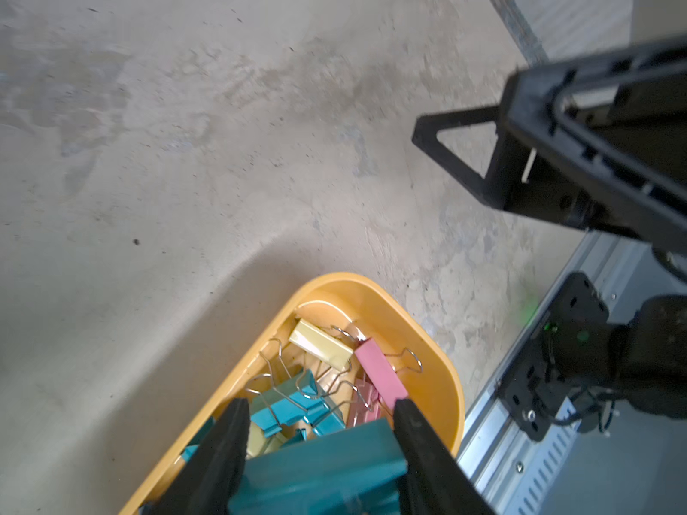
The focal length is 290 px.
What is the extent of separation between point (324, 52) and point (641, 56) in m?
0.27

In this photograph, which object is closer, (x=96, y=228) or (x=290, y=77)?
(x=96, y=228)

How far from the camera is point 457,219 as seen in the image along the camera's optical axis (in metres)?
0.33

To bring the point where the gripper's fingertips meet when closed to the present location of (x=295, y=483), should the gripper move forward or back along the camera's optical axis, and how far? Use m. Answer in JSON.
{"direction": "back", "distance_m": 0.019}

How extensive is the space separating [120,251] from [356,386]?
0.704 ft

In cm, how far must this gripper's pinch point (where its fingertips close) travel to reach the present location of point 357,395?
17.5

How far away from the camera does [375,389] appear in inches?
10.20

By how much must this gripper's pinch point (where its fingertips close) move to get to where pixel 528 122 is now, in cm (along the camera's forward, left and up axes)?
(0.4, -6.9, 9.0)

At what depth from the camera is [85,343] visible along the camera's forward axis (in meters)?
0.19

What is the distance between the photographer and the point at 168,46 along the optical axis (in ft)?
0.75

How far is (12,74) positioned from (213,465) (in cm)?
28.9

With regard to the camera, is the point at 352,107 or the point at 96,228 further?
the point at 352,107

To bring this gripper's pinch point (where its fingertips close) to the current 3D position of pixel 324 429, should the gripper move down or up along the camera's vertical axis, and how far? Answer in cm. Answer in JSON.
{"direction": "down", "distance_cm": 7.8}

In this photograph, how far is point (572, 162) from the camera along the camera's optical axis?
3.82 inches

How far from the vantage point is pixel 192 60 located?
0.771 ft

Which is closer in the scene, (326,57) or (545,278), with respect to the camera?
(326,57)

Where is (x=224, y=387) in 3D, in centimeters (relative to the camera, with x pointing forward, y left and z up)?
(16.5, 7.0, -7.1)

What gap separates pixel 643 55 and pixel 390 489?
141 millimetres

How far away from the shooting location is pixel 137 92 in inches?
8.49

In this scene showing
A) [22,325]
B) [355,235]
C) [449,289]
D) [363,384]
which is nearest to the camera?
[22,325]

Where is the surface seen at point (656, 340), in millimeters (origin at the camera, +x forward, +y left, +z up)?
(271, -268, -66)

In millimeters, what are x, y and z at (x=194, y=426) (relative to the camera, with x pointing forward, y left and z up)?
(153, 81, -86)

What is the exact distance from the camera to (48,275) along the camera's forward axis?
183 mm

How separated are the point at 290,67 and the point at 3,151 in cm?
22.9

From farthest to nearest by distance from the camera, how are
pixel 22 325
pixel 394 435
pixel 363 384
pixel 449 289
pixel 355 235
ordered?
pixel 449 289
pixel 355 235
pixel 363 384
pixel 22 325
pixel 394 435

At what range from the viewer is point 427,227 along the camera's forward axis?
31.5cm

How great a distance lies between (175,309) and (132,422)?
0.08 metres
